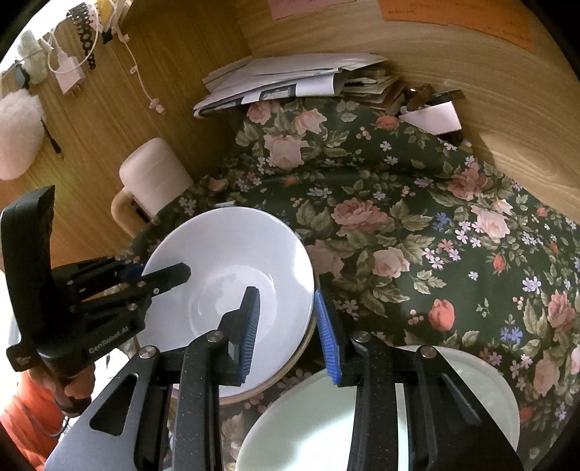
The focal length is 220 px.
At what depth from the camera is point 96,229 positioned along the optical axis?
243mm

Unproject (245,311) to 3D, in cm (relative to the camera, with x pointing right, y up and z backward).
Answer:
(-1.8, -3.1, -9.6)

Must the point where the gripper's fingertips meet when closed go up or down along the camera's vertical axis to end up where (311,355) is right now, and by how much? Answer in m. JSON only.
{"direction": "down", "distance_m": 0.049}

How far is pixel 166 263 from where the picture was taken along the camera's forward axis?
17.3 centimetres

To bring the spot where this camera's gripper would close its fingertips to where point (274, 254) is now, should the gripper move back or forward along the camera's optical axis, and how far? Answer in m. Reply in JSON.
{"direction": "forward", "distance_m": 0.036}

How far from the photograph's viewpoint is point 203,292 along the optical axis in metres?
0.18

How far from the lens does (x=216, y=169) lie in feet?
1.11

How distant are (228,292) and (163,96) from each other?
28.9cm

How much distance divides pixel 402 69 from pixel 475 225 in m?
0.21

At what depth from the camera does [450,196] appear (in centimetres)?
20.2

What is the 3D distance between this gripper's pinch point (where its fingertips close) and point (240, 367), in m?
0.06

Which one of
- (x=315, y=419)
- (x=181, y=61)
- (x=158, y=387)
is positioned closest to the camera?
(x=158, y=387)

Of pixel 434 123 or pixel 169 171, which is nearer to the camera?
pixel 434 123

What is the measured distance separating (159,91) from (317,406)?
0.40 meters

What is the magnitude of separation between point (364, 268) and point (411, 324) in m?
0.07

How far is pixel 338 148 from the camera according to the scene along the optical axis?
22.0 centimetres

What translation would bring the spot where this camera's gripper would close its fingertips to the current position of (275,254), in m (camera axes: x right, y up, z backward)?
(-0.008, 0.027, -0.036)

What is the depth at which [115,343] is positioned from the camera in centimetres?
9.4

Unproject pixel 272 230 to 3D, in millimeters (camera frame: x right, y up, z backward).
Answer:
(-9, 7, -162)

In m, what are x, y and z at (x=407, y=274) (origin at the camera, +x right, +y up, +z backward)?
(0.105, -0.028, -0.171)

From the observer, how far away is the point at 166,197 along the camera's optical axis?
249mm

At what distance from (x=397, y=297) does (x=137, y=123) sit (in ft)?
1.21

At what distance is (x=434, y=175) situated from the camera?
7.92 inches

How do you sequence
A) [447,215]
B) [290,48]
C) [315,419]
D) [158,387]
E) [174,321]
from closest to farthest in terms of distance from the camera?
[158,387]
[315,419]
[174,321]
[447,215]
[290,48]

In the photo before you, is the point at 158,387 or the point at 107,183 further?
the point at 107,183

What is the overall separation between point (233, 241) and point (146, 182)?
0.15m

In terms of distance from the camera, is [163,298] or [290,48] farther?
[290,48]
